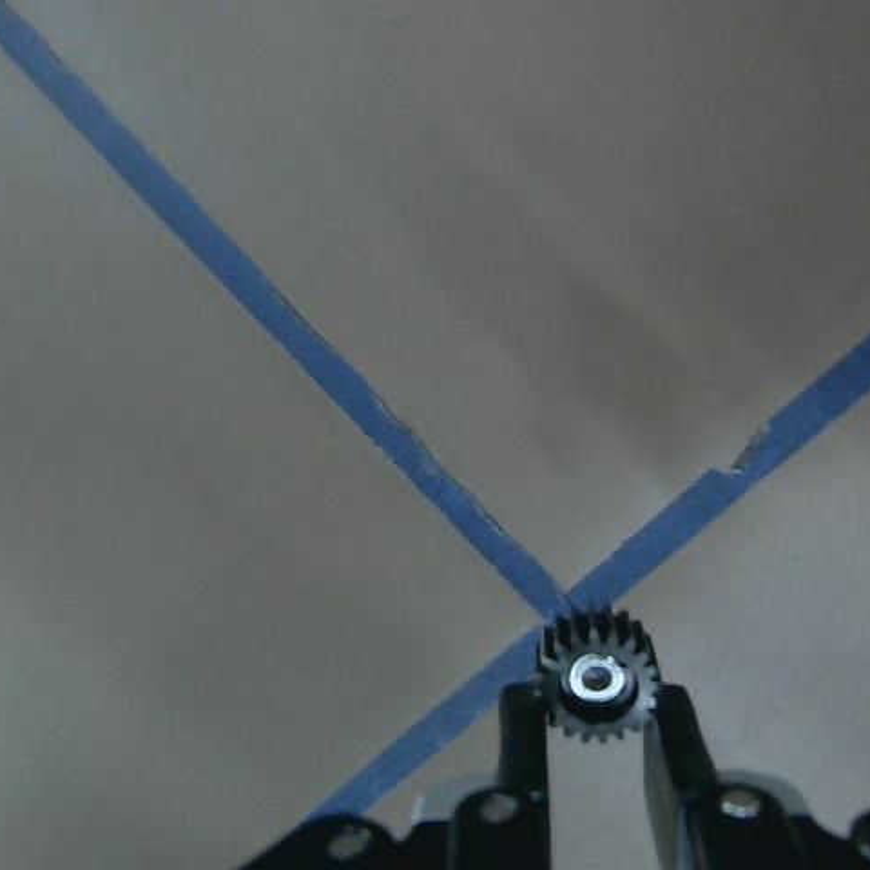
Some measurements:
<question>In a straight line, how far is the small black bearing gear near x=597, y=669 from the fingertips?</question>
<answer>1.4 cm.</answer>
